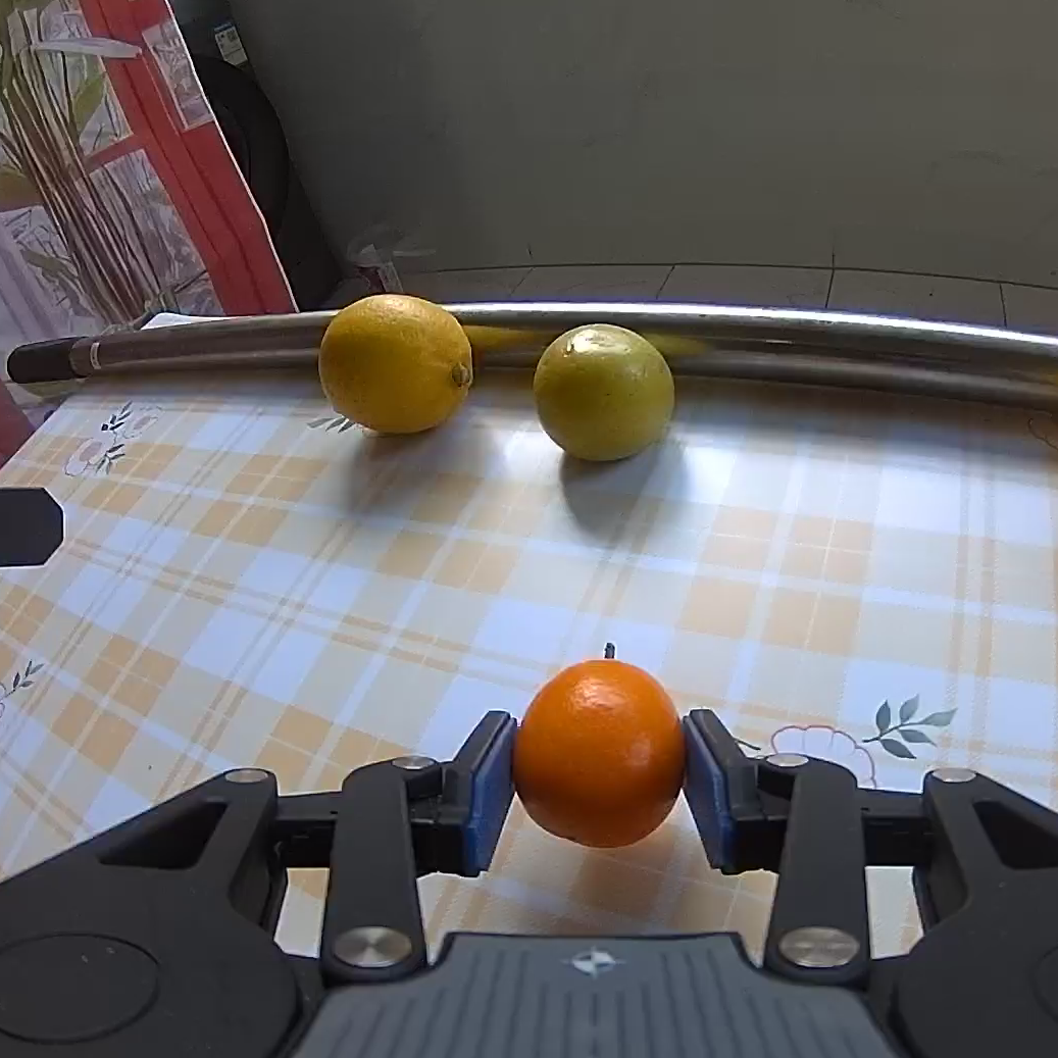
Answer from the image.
What gripper opening do I need for the yellow-green fruit at column 601, row 385?
(a) 2.8 inches
(b) 1.8 inches
(c) 4.5 inches
(d) 7.0 inches
(b) 1.8 inches
As seen in the photo, which lies farther from the camera: the orange at column 601, row 740 or the yellow-green fruit at column 601, row 385?
(a) the orange
(b) the yellow-green fruit
(b) the yellow-green fruit
